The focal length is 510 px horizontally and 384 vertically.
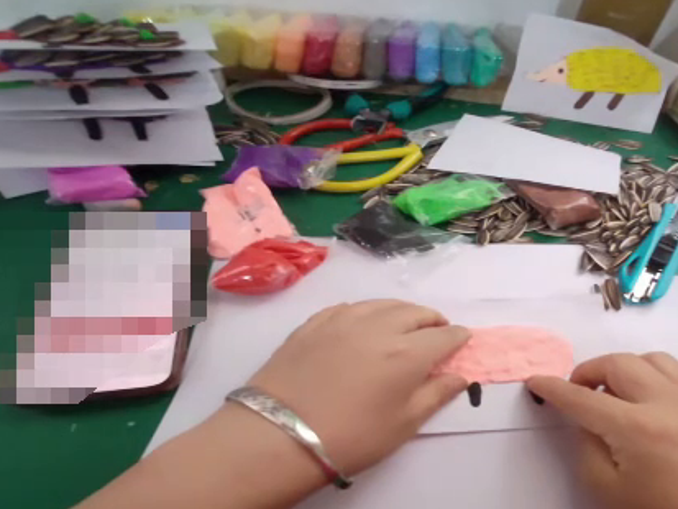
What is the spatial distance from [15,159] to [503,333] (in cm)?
35.1

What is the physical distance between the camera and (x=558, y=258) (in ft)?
1.094

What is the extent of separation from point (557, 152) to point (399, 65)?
177 millimetres

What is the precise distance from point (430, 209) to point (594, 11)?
28.0 centimetres

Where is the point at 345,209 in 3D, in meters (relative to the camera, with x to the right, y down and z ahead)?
(0.008, -0.045, 0.395)

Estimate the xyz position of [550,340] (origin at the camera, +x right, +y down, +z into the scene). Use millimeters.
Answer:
(128, 70, 289)

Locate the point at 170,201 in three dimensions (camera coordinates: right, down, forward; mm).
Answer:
(-113, -49, 402)

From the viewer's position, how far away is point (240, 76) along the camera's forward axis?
1.632ft

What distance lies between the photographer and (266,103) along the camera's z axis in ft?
1.591

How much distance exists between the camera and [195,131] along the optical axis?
1.389 ft

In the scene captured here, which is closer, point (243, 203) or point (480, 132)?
point (243, 203)

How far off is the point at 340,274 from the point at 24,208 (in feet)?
0.711

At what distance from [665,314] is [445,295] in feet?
0.487

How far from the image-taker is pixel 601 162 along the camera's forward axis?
39.0 centimetres

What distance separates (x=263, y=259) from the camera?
0.320 metres

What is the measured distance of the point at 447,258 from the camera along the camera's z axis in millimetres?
339

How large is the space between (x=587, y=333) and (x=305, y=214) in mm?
231

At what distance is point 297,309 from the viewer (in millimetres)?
323

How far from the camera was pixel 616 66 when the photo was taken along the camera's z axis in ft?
1.376
